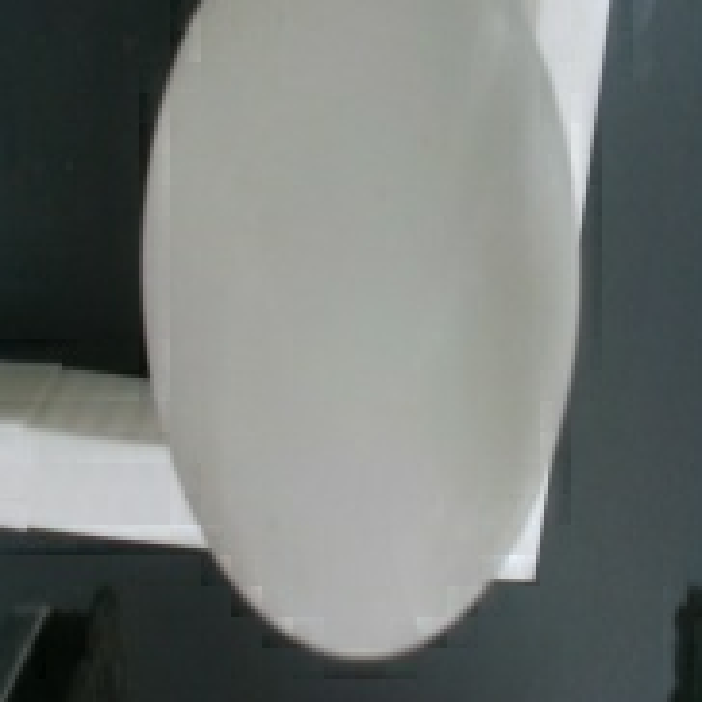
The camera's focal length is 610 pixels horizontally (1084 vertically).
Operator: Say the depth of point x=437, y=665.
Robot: About 25.3 centimeters.
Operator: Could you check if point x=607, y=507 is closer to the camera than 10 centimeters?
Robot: No.
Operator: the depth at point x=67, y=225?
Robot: Estimated at 21.4 centimeters.
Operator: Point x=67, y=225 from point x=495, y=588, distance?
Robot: Somewhere around 17.8 centimeters.
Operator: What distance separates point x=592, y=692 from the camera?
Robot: Roughly 25.7 centimeters from the viewpoint.
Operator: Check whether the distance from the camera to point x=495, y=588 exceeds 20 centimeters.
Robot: Yes.
